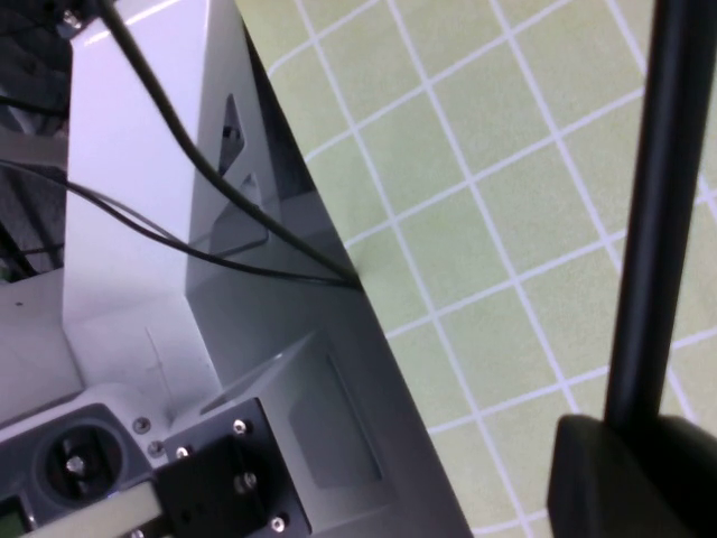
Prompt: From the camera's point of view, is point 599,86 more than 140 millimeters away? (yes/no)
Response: yes

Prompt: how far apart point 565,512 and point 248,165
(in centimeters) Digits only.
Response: 39.1

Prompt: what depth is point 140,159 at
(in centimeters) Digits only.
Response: 43.3

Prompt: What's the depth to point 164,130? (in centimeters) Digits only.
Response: 41.4

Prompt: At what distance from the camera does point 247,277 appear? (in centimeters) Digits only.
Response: 55.4

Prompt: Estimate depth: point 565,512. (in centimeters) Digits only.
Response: 10.6

